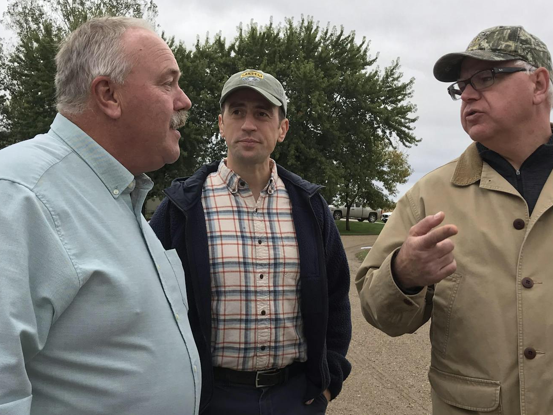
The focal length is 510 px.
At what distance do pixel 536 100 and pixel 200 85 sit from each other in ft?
72.1

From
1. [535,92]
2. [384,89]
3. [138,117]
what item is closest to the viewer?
[138,117]

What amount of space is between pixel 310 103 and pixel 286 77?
5.43 ft

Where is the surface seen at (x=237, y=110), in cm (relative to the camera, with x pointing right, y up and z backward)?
(-23, 57, -297)

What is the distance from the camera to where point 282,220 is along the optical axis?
9.10 feet

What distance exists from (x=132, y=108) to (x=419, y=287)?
4.68 ft

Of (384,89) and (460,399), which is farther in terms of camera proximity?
(384,89)

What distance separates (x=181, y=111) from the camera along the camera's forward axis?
7.13 feet

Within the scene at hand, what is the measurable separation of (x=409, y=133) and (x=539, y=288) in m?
24.7

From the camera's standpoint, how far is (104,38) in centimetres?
191

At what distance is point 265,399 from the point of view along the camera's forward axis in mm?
2513

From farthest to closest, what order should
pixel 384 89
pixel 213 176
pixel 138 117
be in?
pixel 384 89
pixel 213 176
pixel 138 117

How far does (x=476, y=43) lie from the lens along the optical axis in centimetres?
253

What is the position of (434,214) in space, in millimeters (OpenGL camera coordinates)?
(748, -31, -2387)

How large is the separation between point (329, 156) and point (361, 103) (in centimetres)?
301

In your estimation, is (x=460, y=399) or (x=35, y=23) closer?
(x=460, y=399)

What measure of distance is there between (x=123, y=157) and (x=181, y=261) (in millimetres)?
671

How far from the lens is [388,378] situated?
208 inches

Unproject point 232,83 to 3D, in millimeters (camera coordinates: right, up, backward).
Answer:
(-253, 709, -2909)

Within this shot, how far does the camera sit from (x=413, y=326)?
241 centimetres

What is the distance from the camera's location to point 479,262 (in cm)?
223

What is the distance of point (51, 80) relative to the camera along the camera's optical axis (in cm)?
2064

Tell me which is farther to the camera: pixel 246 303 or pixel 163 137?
pixel 246 303
